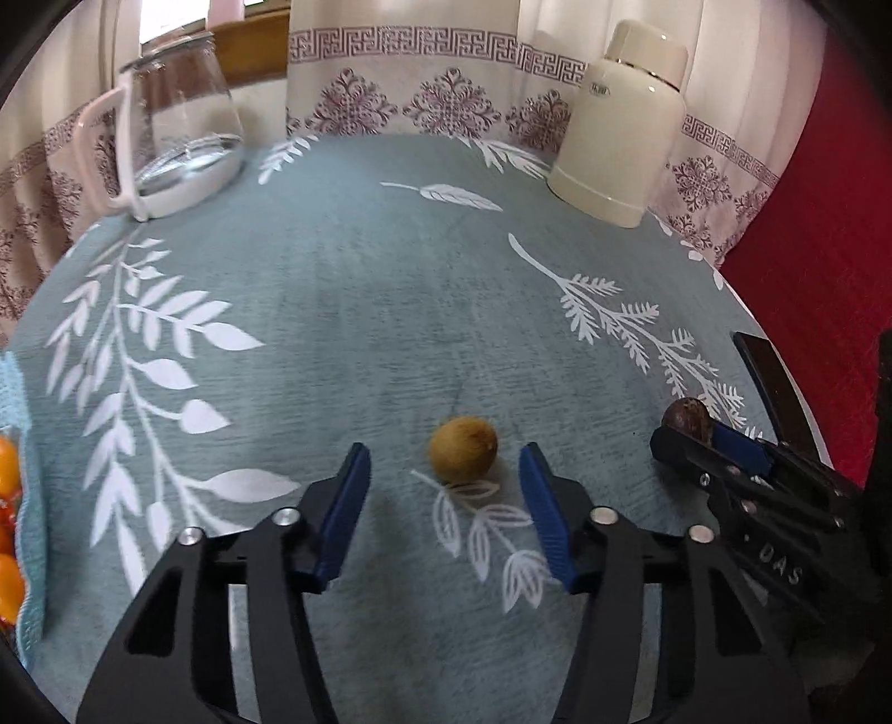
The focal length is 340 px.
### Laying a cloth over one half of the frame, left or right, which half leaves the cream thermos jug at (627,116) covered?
right

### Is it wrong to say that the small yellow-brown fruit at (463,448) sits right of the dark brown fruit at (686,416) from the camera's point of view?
yes

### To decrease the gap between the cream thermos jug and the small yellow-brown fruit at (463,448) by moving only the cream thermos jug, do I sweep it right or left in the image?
left

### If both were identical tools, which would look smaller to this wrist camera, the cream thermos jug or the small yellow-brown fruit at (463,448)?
the cream thermos jug

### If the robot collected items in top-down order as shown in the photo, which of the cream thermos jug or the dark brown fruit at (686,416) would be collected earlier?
the cream thermos jug

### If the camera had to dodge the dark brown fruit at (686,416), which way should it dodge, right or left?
left

